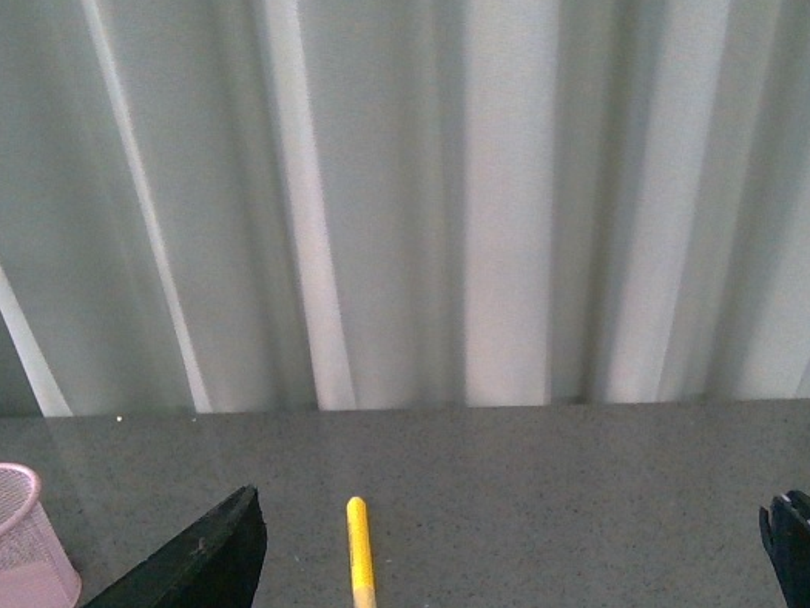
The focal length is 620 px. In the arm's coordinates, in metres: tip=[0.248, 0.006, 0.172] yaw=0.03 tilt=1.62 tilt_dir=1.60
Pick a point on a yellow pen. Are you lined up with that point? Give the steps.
Yellow pen: pixel (363, 574)
Where the gripper would land if lowered straight down: below the image
Error right in the image ≈ -0.083 m
Error up in the image ≈ 0.252 m
Image right, in the arm's axes = (cos(yaw), sin(yaw)) = (cos(0.03), sin(0.03)) = (1.000, 0.030)
Image up, in the arm's axes = (-sin(yaw), cos(yaw)) = (-0.030, 1.000)
Move = error right × image right + error up × image up = -0.083 × (1.000, 0.030) + 0.252 × (-0.030, 1.000) = (-0.091, 0.250) m
Goal = tip + move = (0.248, 0.006) + (-0.091, 0.250) = (0.157, 0.256) m
Distance to move = √((-0.091)² + 0.250²) = 0.266 m
Lined up (within 0.02 m)? 0.266 ≥ 0.02, so no
